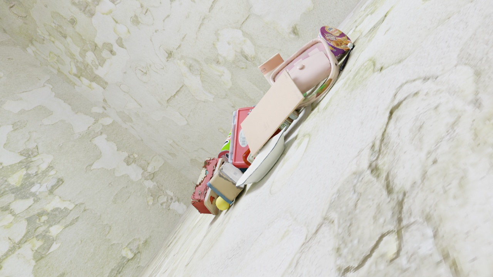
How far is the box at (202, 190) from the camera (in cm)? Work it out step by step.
Endpoints: (210, 158), (204, 213)
Physical size ~ 17.5 cm
Size in pixels = sqrt((210 - 204)**2 + (213 - 158)**2) = 55 px
Focal length ~ 350 px
Depth = focal length * physical size / size in pixels = 350 * 17.5 / 55 = 111.4 cm
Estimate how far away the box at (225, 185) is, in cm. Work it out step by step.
Endpoints: (238, 168), (217, 195)
Physical size ~ 9.3 cm
Size in pixels = sqrt((238 - 217)**2 + (195 - 168)**2) = 34 px
Depth = focal length * physical size / size in pixels = 350 * 9.3 / 34 = 95.7 cm
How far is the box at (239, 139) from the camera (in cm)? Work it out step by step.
Endpoints: (247, 107), (243, 171)
Physical size ~ 20.8 cm
Size in pixels = sqrt((247 - 243)**2 + (171 - 107)**2) = 64 px
Depth = focal length * physical size / size in pixels = 350 * 20.8 / 64 = 113.8 cm
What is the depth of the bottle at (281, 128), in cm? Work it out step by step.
Endpoints: (246, 161), (299, 110)
Physical size ~ 20.3 cm
Size in pixels = sqrt((299 - 246)**2 + (161 - 110)**2) = 74 px
Depth = focal length * physical size / size in pixels = 350 * 20.3 / 74 = 96.0 cm
